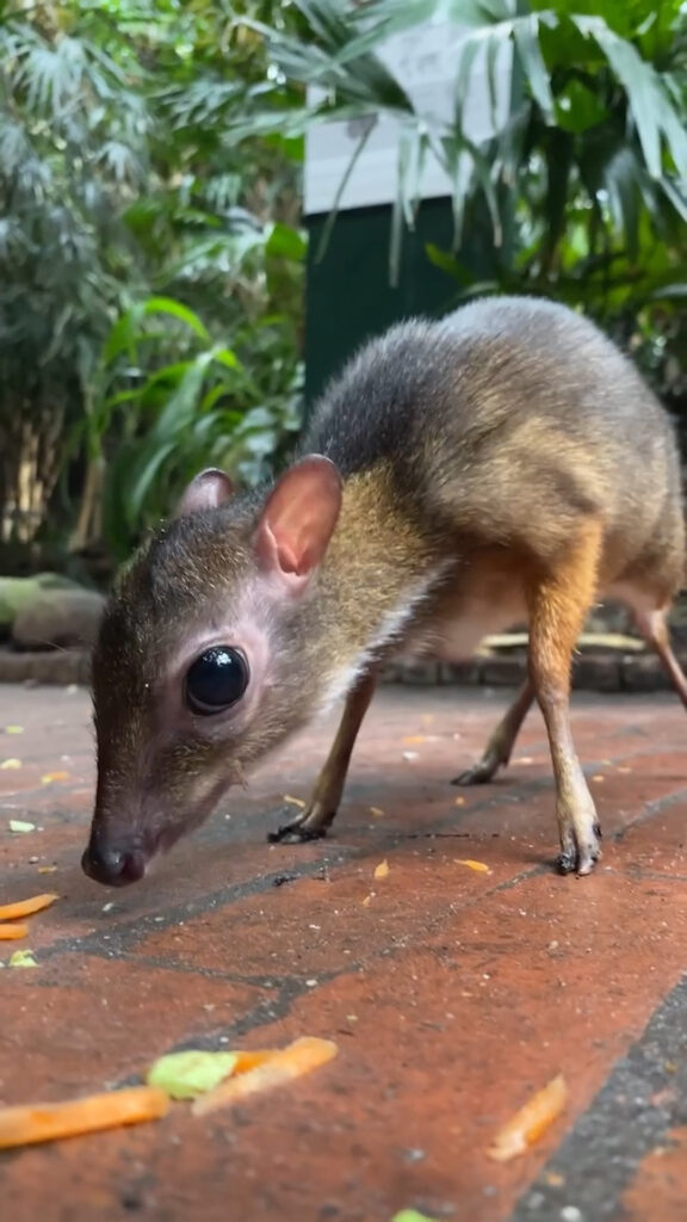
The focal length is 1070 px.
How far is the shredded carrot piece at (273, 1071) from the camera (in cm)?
16.1
